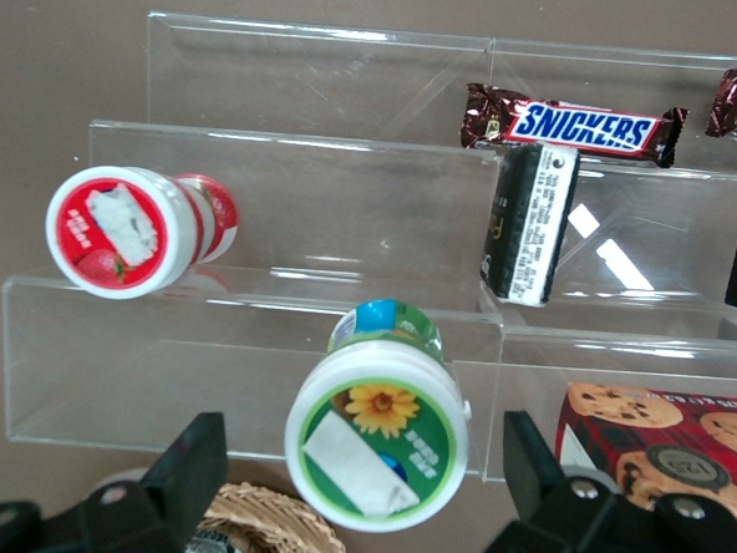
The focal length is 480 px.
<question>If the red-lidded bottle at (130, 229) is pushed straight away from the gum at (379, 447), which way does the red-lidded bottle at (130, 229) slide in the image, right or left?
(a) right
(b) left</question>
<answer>(b) left</answer>
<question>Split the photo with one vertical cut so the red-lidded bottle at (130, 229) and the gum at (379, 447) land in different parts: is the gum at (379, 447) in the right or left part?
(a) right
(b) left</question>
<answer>(a) right</answer>
